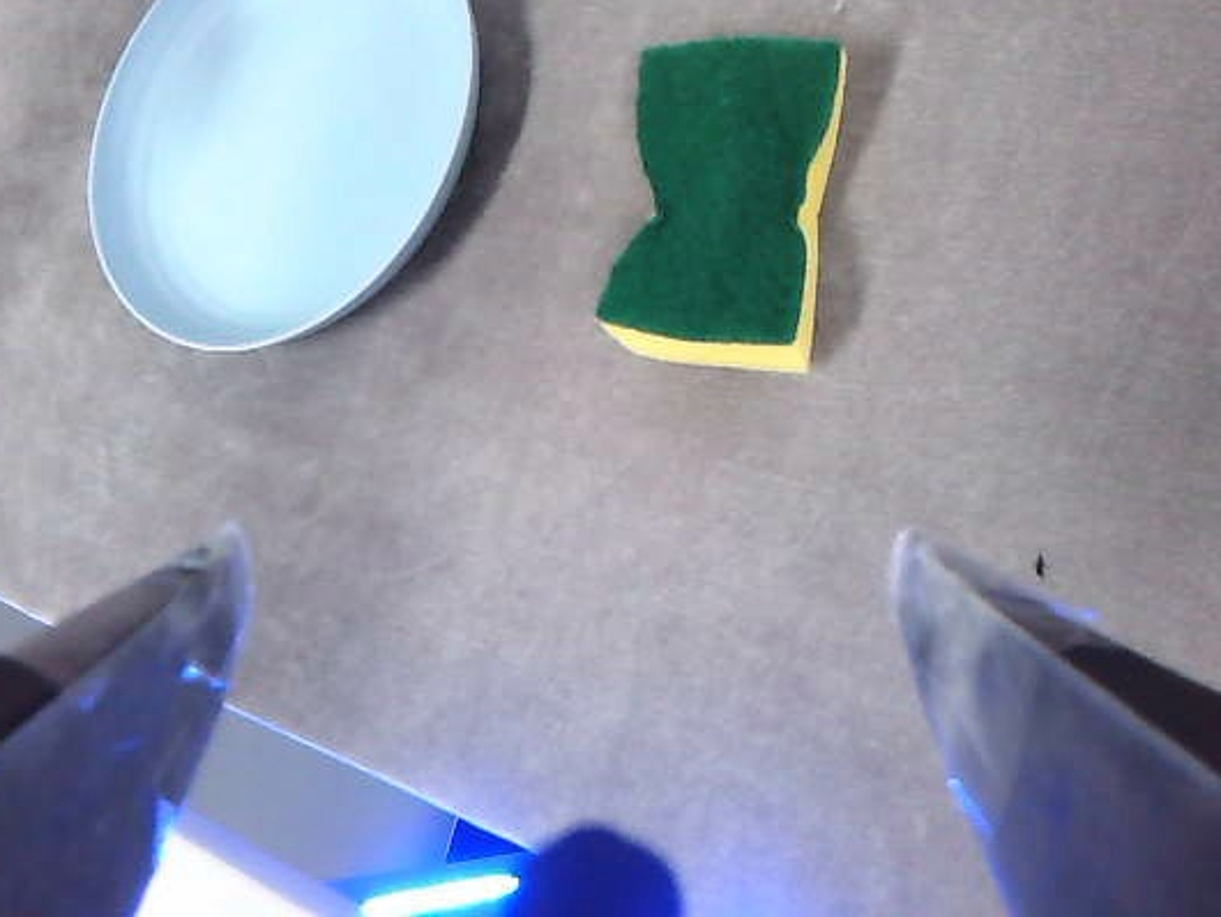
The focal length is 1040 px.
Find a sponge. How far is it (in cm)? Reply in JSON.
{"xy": [713, 284], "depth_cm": 31.4}
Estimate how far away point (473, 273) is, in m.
0.400
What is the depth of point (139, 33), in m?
0.478
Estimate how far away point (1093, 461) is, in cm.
29.3
